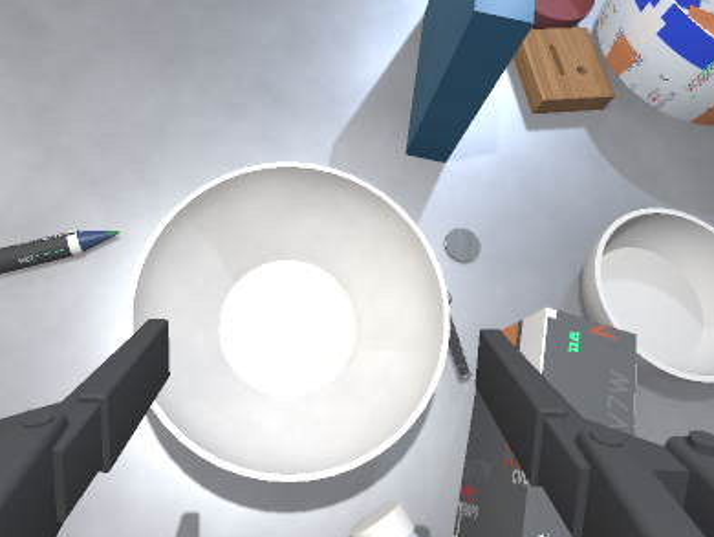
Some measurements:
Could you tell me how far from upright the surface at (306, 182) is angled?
22°.
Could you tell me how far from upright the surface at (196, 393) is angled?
41°.
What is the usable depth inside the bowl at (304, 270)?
5.1 cm.
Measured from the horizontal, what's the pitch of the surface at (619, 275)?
0°.
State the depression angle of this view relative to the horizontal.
69°.
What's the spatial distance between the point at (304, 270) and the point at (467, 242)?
11.0 cm.
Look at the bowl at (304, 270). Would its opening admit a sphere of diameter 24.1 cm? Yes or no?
No.
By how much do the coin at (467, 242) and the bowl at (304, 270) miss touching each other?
5.3 cm.
